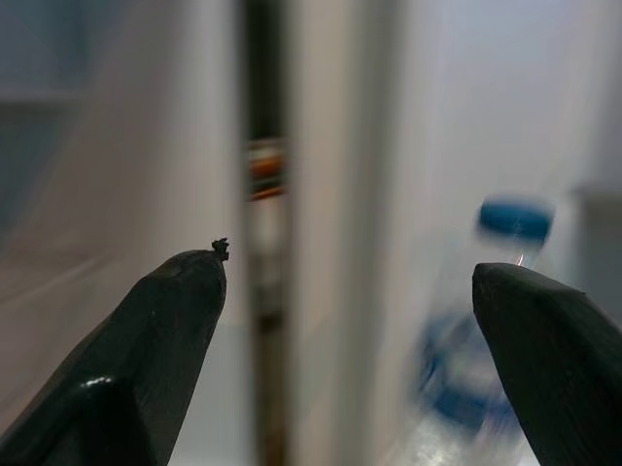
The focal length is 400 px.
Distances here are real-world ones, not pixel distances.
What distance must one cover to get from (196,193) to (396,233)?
104 millimetres

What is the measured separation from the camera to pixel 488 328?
3.52 inches

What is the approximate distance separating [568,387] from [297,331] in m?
0.169

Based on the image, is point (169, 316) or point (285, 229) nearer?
point (169, 316)

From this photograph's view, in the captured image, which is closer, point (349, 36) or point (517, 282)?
point (517, 282)

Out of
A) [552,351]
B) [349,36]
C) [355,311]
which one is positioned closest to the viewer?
[552,351]

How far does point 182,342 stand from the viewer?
0.071 m

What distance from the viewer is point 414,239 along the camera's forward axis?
0.207 m

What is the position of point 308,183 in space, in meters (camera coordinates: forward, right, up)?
(0.194, -0.003, 0.025)

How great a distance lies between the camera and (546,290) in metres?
0.073

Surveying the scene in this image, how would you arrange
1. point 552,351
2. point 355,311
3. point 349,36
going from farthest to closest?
point 355,311
point 349,36
point 552,351

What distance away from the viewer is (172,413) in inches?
2.60

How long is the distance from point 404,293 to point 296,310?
0.194ft

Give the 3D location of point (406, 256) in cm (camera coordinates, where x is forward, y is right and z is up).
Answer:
(20.6, 4.8, -1.2)

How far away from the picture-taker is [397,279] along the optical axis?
20.7cm

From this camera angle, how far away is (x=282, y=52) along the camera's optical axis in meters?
0.176

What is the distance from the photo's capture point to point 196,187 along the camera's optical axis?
0.202 meters

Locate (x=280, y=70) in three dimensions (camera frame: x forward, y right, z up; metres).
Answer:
(0.179, -0.015, 0.074)

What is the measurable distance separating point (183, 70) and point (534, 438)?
188mm

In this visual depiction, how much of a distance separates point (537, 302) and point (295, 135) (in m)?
0.138

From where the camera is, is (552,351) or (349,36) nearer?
(552,351)

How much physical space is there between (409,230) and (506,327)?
0.123 m

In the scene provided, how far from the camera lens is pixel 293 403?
241 millimetres
